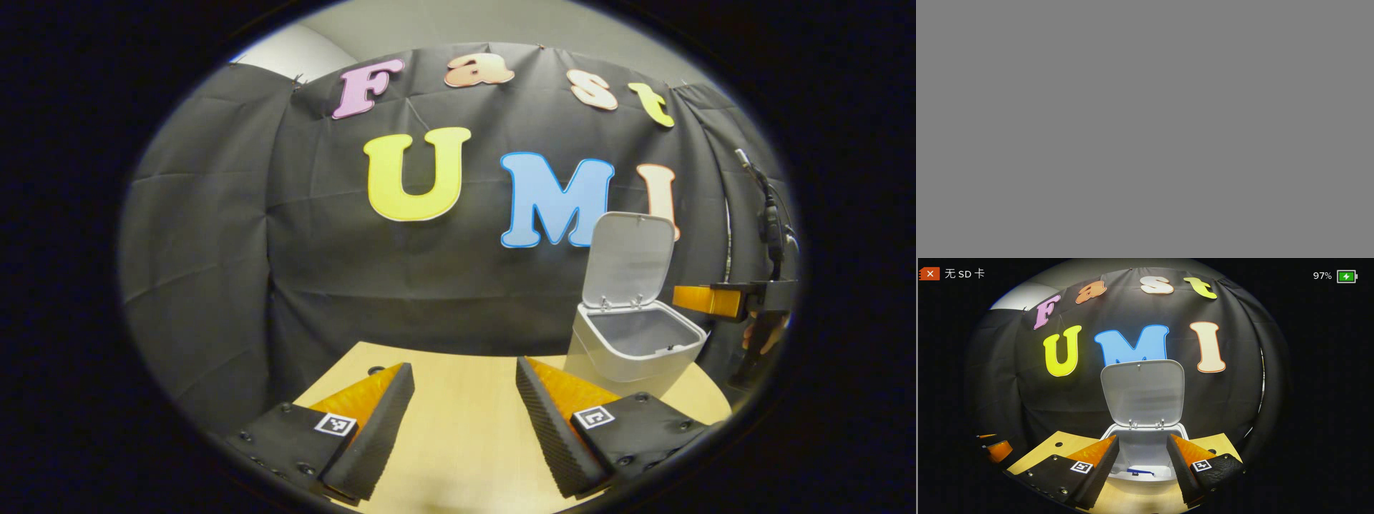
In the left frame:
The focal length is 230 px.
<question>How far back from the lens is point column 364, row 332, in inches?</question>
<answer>Roughly 30.1 inches.</answer>
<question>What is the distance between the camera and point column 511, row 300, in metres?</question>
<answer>Roughly 0.692 metres.</answer>
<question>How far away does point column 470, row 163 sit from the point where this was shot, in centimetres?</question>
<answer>Roughly 63.2 centimetres.</answer>
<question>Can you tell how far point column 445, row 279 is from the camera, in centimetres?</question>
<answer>Roughly 69.9 centimetres.</answer>
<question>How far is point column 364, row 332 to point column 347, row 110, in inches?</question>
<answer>Roughly 38.4 inches.</answer>
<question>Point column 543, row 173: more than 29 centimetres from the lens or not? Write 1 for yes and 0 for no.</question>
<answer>1</answer>
